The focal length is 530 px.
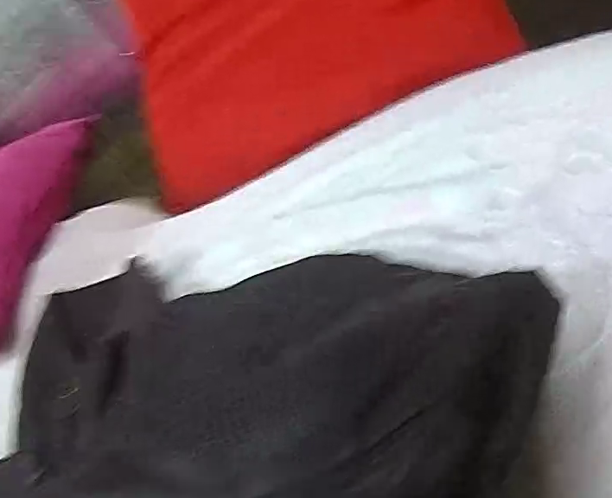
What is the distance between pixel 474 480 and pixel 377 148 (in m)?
0.281

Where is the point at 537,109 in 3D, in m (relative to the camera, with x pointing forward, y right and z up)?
(0.302, 0.136, 0.094)

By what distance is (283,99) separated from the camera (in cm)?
47.6

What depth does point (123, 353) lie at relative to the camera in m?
0.321

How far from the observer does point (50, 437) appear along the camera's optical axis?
32.7 cm

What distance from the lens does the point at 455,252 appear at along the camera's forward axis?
0.786ft

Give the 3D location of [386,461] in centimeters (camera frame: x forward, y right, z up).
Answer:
(13.7, 2.2, -5.8)

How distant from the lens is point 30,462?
0.326 meters

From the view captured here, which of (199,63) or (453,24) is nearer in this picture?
(453,24)

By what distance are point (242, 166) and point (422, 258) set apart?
0.281 meters

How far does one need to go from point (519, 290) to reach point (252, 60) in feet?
1.336

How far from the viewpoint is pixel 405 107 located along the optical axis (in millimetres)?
405

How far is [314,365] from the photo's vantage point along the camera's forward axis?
0.180 m

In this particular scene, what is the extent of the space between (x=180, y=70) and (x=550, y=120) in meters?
0.390

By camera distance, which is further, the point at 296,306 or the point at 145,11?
the point at 145,11

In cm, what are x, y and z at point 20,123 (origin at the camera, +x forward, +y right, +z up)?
(75.1, -45.5, 22.9)

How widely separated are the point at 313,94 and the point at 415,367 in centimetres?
35.7

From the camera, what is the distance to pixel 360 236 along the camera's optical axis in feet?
0.965

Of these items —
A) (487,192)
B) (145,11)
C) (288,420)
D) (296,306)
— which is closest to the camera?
(288,420)

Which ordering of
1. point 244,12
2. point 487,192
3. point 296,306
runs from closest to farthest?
point 296,306
point 487,192
point 244,12

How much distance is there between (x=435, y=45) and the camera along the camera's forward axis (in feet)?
1.402

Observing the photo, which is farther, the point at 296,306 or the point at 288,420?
the point at 296,306

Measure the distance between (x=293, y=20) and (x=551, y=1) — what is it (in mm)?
318
